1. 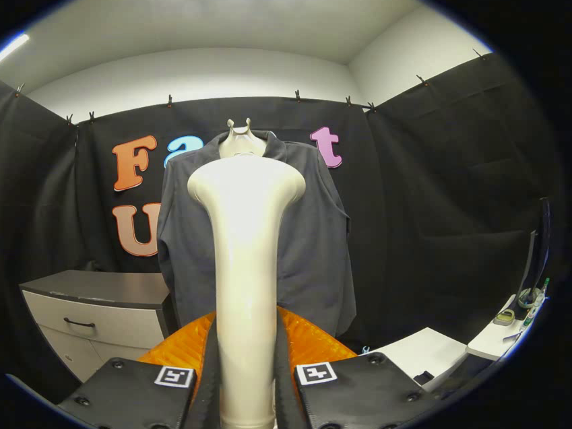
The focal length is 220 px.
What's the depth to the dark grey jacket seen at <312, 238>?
0.503 m
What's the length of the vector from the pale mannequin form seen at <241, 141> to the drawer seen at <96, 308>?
0.643 m
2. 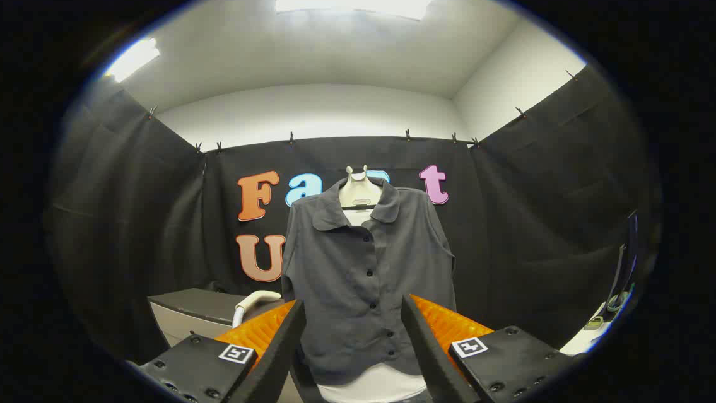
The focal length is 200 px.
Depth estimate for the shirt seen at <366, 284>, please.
0.447 m
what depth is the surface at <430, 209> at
0.537 m
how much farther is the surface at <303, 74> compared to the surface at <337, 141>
0.412 m
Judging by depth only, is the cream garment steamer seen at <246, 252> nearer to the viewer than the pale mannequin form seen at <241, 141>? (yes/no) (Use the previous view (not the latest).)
yes
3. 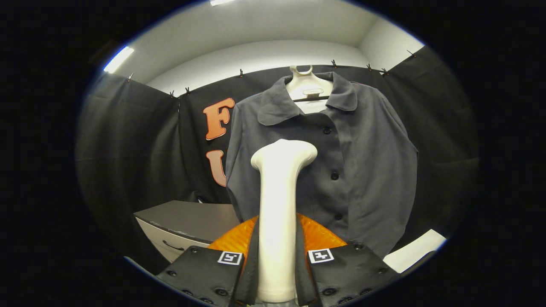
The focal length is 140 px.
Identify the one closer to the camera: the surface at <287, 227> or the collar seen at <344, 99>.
the surface at <287, 227>
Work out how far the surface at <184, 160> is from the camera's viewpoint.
1.004 m
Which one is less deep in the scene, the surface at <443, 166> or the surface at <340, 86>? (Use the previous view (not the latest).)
the surface at <443, 166>
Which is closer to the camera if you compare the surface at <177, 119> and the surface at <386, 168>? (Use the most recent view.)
the surface at <386, 168>
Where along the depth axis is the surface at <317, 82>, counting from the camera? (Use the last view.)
0.294 m
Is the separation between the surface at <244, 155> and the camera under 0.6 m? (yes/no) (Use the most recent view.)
yes
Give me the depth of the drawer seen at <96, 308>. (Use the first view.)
0.327 m
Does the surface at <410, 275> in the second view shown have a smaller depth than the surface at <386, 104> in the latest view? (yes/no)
no
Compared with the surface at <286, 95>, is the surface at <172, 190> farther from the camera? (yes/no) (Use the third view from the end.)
no
